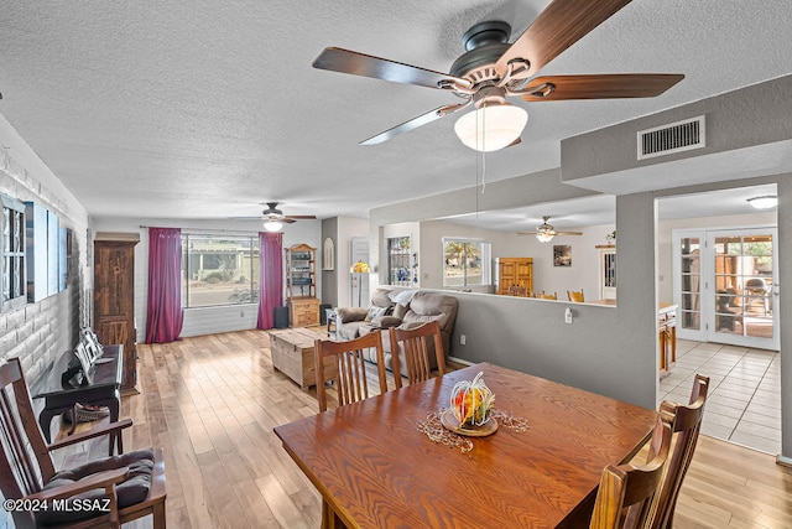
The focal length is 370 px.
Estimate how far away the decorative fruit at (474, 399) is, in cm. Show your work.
Opposite edges: (460, 381), (481, 426)
Physical size ~ 20.9 cm
Apparent size = sqrt((481 - 460)**2 + (426 - 381)**2) = 50 px
Depth = focal length * physical size / apparent size = 370 * 20.9 / 50 = 154.7 cm
